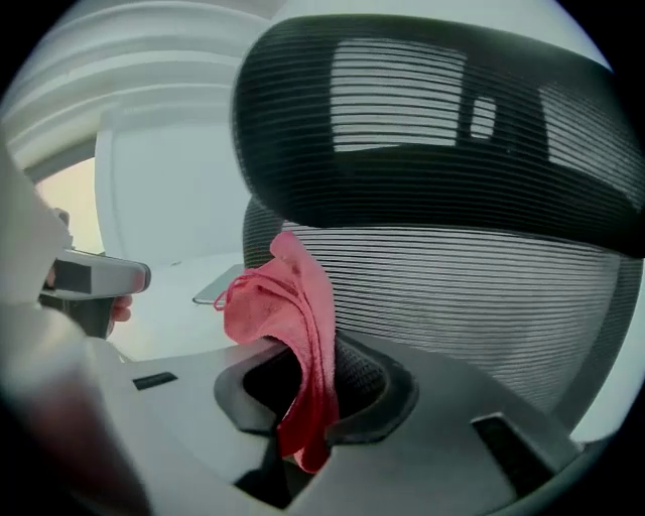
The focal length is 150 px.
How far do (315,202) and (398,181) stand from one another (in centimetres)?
4.8

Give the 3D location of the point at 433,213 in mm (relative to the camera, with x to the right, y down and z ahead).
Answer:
(70, -27, 81)

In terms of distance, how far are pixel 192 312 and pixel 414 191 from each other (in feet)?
1.417

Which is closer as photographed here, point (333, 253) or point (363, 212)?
point (363, 212)

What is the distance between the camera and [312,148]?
0.066 meters

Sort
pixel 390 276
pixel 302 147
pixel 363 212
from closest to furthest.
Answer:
pixel 302 147, pixel 363 212, pixel 390 276

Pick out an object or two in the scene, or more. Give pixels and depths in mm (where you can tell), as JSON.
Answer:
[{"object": "cloth", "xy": [292, 301], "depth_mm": 103}, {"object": "headrest", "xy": [443, 112]}]

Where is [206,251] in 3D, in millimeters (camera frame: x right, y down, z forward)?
(-666, -23, 752)

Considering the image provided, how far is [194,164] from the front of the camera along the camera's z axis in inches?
27.21

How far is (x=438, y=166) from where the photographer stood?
61mm

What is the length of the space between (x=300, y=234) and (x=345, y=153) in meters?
0.100

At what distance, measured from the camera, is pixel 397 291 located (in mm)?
118

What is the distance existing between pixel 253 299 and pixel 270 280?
0.023 m

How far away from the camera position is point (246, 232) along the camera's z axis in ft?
0.569

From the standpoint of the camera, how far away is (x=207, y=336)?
21.4 cm

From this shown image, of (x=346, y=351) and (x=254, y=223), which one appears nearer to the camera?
(x=346, y=351)

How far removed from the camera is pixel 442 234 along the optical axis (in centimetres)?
10.0

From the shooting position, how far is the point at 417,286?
0.364ft
